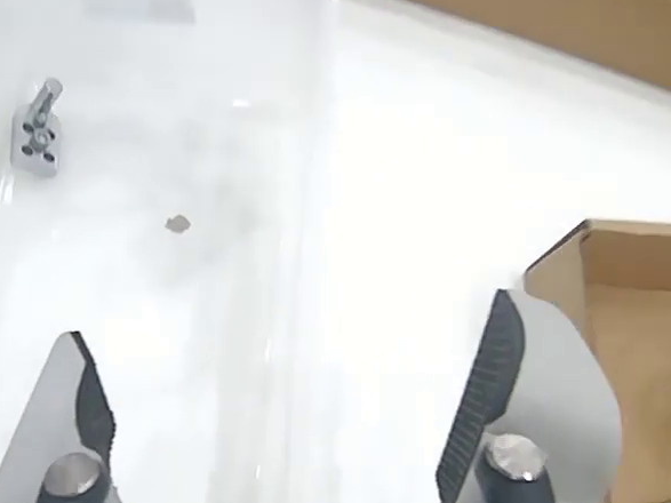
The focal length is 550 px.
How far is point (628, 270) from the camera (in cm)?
29.9
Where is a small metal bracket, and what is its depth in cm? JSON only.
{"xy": [36, 137], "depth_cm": 31.4}
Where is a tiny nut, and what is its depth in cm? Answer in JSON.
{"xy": [176, 226], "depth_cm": 31.5}
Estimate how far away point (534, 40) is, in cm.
37.4
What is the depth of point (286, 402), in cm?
28.8
